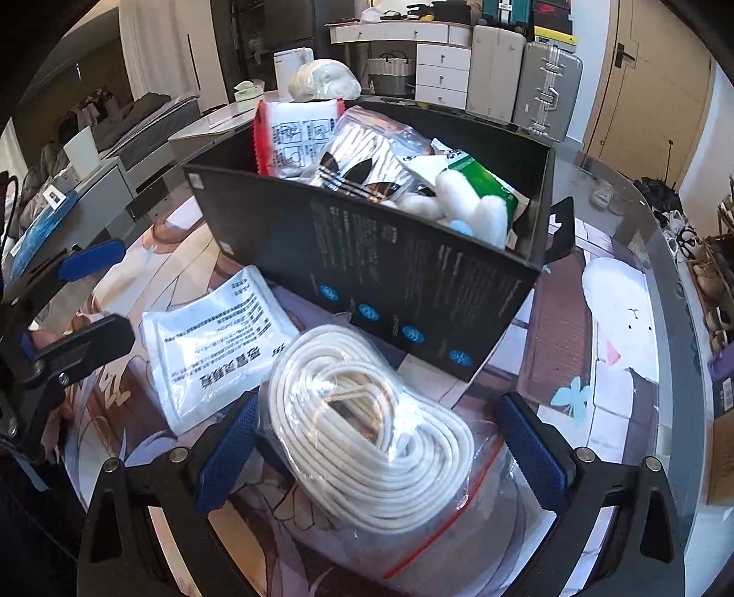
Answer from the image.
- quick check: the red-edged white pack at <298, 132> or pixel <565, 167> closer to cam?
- the red-edged white pack at <298, 132>
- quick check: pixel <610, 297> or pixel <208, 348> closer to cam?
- pixel <208, 348>
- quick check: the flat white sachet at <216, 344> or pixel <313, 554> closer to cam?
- pixel <313, 554>
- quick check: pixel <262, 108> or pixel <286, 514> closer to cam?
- pixel <286, 514>
